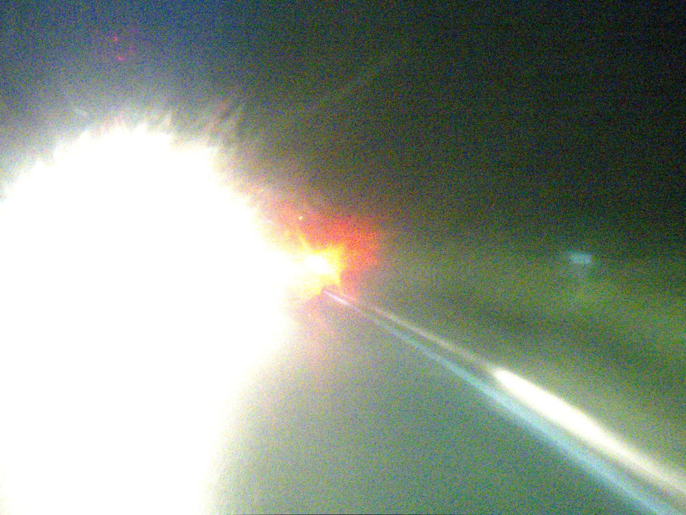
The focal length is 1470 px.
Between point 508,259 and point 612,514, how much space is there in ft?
82.1

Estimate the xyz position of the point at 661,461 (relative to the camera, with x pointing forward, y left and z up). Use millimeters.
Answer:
(9310, -2018, -1283)

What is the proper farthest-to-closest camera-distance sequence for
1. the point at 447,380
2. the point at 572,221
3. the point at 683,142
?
the point at 572,221
the point at 683,142
the point at 447,380

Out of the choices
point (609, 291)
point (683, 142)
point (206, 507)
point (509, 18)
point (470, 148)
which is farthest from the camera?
point (470, 148)

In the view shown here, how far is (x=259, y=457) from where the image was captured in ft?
32.6

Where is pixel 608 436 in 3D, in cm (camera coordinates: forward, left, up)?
(1036, -187, -125)

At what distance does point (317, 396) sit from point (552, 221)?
21572 millimetres

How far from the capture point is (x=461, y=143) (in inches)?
1835

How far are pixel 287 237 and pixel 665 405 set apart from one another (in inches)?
514

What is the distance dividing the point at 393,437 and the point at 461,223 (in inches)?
1444

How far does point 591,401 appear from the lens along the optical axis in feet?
39.6

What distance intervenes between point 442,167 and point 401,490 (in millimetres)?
39121

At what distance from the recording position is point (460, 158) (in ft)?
153

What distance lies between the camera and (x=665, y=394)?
11793mm

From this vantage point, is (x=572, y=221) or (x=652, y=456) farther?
(x=572, y=221)

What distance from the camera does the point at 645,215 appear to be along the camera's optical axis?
94.2 ft

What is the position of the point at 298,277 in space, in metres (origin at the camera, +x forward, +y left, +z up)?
(23.19, 0.71, -0.31)

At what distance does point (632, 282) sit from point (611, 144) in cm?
1281

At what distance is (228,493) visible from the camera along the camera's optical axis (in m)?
8.28

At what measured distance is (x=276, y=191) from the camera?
23.2 meters

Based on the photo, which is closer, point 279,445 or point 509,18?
point 279,445

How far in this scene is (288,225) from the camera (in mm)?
23237

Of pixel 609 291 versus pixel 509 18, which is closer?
pixel 609 291
